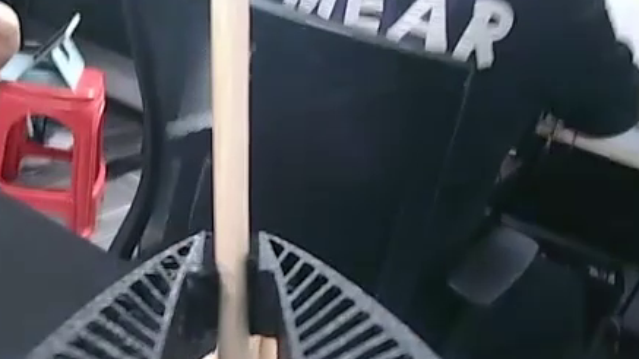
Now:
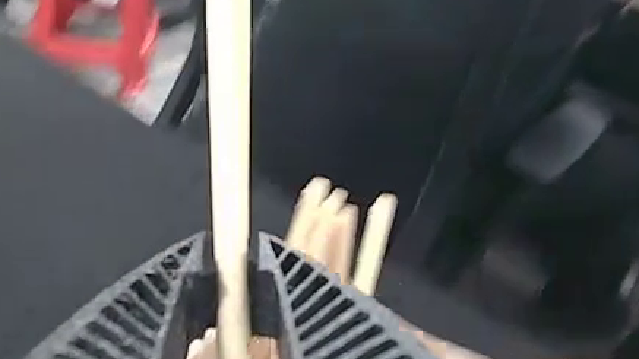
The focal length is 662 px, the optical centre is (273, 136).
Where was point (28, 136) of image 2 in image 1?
out of view
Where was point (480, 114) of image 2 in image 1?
[417, 236]
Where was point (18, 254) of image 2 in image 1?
out of view
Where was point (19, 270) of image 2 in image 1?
out of view
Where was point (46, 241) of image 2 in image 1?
out of view
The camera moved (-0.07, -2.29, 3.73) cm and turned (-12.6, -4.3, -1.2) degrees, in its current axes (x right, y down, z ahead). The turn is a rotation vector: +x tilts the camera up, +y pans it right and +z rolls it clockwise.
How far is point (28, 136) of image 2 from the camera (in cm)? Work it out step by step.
In image 1: out of view, so can't triangulate
Depth ≈ 44.9 cm
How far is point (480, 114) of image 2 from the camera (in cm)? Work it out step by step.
In image 1: (417, 236)
Lens distortion: small
Corrected for the turn = (417, 236) rotated by (12.6, 4.3, 1.2) degrees = (468, 94)
Parallax in y = 94 − 114 = -20 px
Pixels from centre = 94 − 136 = -42 px
Depth = (focal length × move down − pixels from centre × move ahead) ÷ parallax = (662 × (-2.29) − (-42) × 3.73) ÷ (-20) = (-1515.98 − (-156.66)) ÷ (-20) = -1359.32 ÷ (-20) = 68.0 cm
